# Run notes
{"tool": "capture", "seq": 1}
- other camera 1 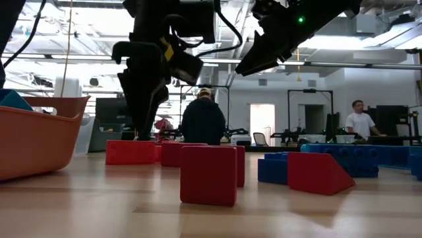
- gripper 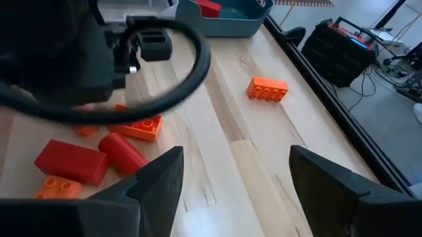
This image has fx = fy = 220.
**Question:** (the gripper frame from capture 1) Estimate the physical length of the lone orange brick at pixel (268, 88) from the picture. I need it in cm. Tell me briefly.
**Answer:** I'd guess 7 cm.

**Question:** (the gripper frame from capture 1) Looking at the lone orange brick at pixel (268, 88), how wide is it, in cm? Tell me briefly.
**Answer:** Looks like 4 cm.

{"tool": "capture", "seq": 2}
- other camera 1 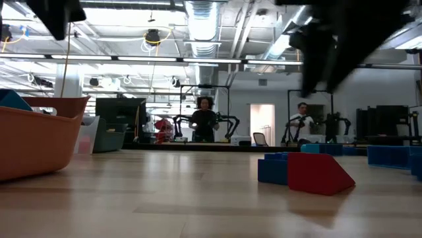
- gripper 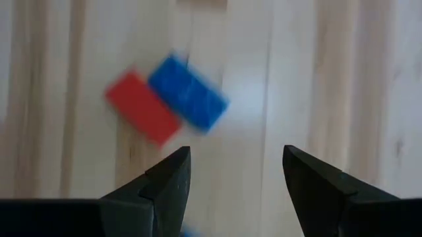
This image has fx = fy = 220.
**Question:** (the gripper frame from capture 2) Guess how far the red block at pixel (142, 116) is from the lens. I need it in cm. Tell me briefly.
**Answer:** 17 cm.

